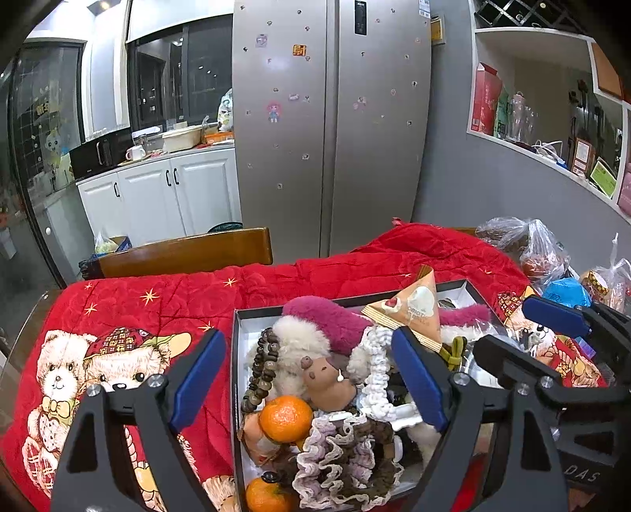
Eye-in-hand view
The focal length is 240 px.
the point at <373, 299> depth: 11 inches
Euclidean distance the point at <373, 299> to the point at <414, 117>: 42 inches
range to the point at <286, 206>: 45 inches
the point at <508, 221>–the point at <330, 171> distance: 31 inches
